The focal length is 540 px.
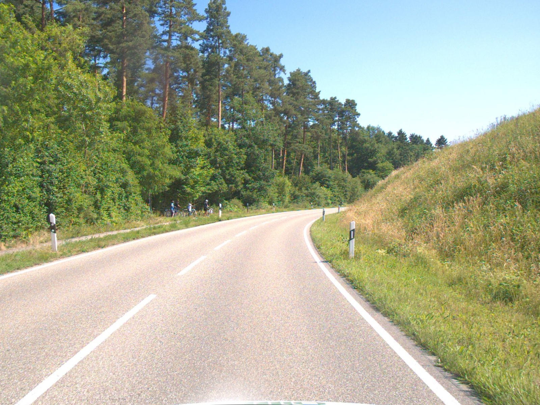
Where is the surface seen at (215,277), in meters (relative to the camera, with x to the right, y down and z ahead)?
(-1.06, 1.40, 10.63)

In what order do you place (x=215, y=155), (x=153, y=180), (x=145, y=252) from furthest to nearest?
(x=215, y=155) > (x=153, y=180) > (x=145, y=252)

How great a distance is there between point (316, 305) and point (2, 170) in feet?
47.8

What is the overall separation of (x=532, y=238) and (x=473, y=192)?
6.02 metres

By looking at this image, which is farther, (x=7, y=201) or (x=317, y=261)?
(x=7, y=201)

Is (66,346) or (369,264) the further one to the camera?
(369,264)

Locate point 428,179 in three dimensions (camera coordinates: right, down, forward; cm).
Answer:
(679, -96, 2352)

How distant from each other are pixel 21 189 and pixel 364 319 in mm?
16161

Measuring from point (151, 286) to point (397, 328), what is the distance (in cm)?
448

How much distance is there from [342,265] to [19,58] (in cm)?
1175

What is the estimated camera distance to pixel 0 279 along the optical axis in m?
9.77

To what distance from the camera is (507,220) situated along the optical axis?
497 inches

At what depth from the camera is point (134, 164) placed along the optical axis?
129 ft

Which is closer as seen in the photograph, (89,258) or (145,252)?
(89,258)

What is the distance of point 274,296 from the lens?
875 cm

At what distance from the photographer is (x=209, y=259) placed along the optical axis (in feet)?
45.1

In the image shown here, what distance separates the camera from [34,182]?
21043 millimetres

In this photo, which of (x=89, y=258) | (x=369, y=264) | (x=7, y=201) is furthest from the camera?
(x=7, y=201)

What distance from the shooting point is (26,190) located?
20564 mm

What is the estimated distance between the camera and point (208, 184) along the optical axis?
66.9 meters

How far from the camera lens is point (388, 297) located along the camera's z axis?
8189 millimetres

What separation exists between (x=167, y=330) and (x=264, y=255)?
28.4 ft

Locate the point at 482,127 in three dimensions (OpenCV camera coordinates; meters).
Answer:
(9.60, -3.25, 24.91)
